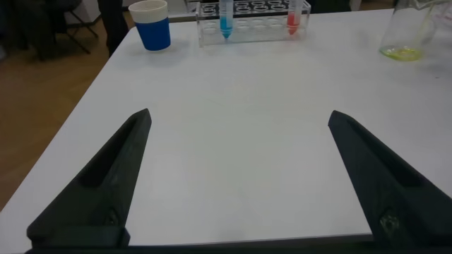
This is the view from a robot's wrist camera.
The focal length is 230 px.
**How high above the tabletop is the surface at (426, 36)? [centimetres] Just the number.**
4.7

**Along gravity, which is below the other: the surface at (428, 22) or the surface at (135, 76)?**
surface at (135, 76)

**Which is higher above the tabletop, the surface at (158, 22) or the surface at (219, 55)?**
surface at (158, 22)

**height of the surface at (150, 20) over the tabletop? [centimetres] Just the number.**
7.2

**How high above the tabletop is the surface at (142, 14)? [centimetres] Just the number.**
8.4

